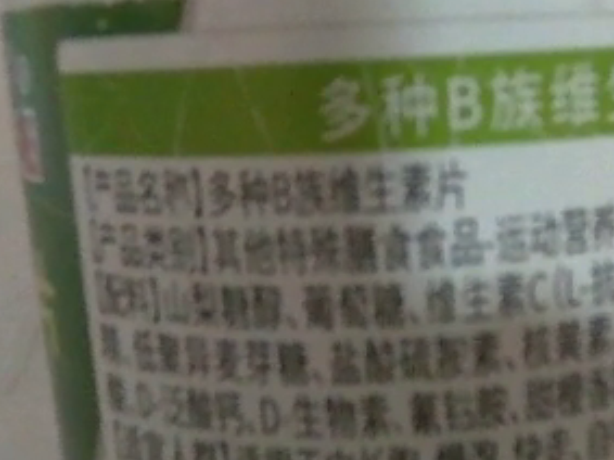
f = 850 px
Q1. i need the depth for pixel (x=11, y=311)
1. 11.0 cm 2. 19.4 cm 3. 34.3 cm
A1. 3. 34.3 cm

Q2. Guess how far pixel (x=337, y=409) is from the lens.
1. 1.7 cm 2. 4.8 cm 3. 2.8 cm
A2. 2. 4.8 cm

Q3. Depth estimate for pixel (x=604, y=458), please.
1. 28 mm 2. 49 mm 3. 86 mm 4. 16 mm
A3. 2. 49 mm

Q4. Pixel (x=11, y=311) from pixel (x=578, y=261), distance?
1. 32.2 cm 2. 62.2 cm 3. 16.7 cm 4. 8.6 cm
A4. 1. 32.2 cm

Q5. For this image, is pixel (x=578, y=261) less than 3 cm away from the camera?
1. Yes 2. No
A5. 2. No

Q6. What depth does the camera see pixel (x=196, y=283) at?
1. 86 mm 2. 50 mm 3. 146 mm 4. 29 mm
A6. 2. 50 mm

